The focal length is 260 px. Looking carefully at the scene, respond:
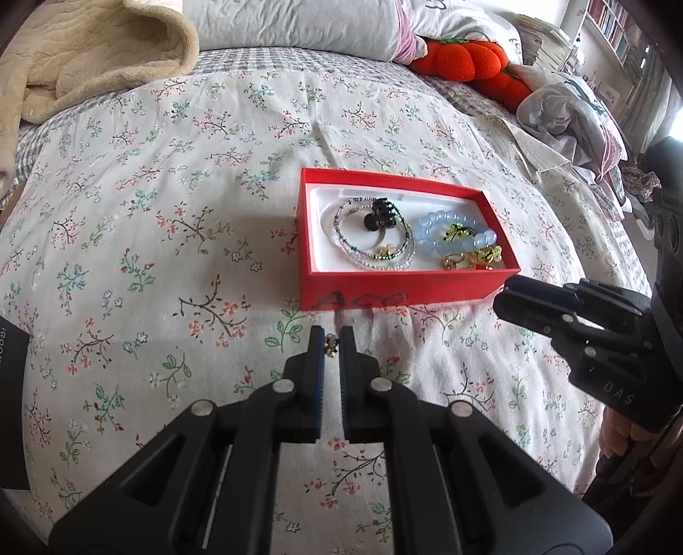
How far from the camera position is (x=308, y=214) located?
185mm

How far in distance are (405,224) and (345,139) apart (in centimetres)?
18.9

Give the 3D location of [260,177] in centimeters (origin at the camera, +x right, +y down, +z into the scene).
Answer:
(-7.1, -9.2, 24.7)

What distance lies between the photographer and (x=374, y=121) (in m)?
0.365

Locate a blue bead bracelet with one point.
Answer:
(453,232)

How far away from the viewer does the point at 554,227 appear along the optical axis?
1.044ft

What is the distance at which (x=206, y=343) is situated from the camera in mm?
163

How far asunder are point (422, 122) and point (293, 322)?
1.302ft

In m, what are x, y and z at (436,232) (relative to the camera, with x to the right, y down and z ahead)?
(0.086, -0.030, 0.201)

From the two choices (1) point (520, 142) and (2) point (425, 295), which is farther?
(1) point (520, 142)

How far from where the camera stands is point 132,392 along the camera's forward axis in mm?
132

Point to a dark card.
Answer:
[12, 410]

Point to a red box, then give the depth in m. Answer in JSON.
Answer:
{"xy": [397, 290], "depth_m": 0.177}

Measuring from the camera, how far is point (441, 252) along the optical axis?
189mm

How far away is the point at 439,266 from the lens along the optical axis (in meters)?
0.191

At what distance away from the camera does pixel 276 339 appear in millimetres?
179

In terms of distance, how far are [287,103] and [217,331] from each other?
331mm

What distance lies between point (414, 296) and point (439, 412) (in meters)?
0.129

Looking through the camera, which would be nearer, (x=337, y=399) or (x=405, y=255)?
(x=337, y=399)

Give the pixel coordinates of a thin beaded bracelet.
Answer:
(375,256)

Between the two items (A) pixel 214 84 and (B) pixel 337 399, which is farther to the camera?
(A) pixel 214 84

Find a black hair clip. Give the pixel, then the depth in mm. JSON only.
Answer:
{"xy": [382, 211], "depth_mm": 187}
